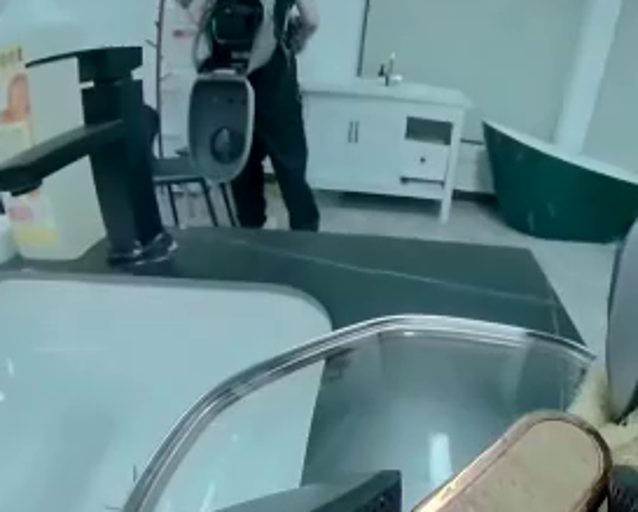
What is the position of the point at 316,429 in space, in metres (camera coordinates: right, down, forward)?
(-0.006, 0.089, 0.183)

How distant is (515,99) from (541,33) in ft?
1.830

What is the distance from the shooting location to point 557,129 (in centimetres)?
238.0

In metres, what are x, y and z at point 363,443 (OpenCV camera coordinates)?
(0.016, 0.094, 0.171)

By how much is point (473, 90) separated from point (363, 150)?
104.1cm

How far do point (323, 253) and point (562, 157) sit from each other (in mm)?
2156

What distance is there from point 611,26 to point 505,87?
3.261 ft

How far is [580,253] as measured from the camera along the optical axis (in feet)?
6.305

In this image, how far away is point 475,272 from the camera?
0.988 ft

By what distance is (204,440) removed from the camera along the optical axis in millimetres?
188

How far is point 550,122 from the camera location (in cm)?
240.0

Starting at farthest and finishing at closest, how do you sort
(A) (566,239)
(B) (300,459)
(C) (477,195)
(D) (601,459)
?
(C) (477,195) > (A) (566,239) > (B) (300,459) > (D) (601,459)

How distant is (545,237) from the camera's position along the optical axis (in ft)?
6.944

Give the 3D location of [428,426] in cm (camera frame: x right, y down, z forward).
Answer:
(5.2, 9.1, 17.1)

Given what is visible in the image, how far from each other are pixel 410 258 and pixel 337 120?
215.1 centimetres

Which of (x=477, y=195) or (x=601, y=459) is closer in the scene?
(x=601, y=459)

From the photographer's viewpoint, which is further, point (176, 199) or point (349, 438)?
point (176, 199)

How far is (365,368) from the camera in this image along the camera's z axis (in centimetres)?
21.4

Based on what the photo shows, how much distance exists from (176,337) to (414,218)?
90.81 inches

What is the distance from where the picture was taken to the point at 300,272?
32.1 centimetres

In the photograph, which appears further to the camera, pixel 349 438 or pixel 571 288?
pixel 571 288

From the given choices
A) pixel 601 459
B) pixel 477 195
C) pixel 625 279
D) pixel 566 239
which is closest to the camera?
pixel 601 459

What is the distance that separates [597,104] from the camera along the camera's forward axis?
2199mm
